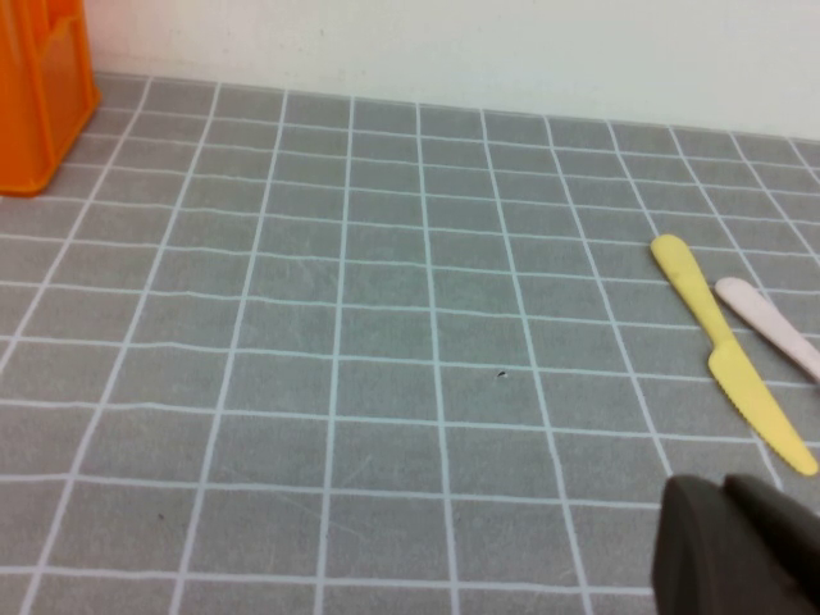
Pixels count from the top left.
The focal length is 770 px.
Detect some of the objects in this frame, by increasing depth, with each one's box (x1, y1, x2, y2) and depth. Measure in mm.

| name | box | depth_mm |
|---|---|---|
| yellow plastic knife | [651, 234, 819, 475] | 403 |
| orange plastic container | [0, 0, 100, 196] | 428 |
| pale pink plastic utensil | [715, 277, 820, 381] | 433 |

